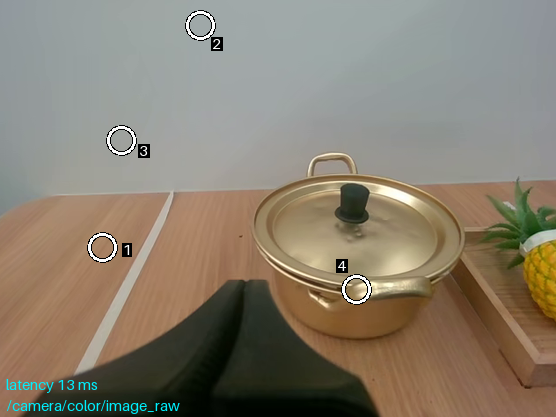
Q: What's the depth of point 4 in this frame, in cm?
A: 19.7 cm
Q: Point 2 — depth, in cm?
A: 38.9 cm
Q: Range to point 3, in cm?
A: 46.1 cm
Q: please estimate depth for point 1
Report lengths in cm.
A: 38.8 cm
